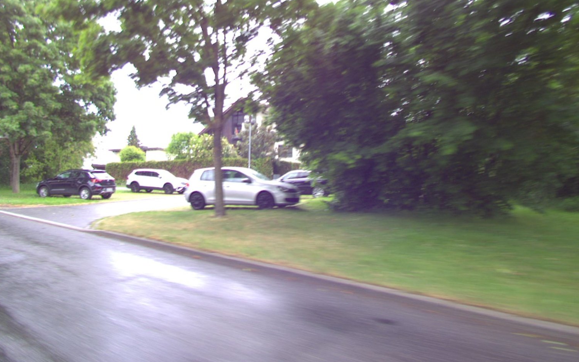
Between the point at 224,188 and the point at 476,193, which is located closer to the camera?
the point at 224,188

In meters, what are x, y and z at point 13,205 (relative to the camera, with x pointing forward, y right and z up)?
(14.34, -10.99, -0.97)

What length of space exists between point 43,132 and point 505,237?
1905 cm

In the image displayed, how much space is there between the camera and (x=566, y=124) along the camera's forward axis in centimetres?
850

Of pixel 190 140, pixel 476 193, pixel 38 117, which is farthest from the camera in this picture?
pixel 190 140

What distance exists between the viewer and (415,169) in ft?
34.8

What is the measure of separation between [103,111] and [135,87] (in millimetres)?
13032

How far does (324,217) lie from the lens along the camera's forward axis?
1047 centimetres

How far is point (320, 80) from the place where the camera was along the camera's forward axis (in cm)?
1051

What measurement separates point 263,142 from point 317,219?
26827 millimetres

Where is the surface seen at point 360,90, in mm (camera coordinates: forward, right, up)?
(10478, 1897, 2375)

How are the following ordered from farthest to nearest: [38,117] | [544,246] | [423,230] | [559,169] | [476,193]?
[38,117] → [476,193] → [559,169] → [423,230] → [544,246]

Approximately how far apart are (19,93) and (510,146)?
68.2 ft

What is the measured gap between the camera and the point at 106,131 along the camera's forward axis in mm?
23132

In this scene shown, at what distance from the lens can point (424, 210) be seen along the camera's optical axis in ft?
36.5

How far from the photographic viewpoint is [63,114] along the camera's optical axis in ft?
65.0

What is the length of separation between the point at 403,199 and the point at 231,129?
133 feet

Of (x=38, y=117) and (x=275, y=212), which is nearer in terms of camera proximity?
(x=275, y=212)

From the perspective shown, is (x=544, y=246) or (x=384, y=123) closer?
(x=544, y=246)

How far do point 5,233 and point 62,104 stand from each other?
13077mm

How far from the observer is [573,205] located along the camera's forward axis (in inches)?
618

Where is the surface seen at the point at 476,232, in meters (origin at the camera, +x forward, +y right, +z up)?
(8.50, 3.89, -1.02)

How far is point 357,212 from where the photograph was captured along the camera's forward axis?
12.0m
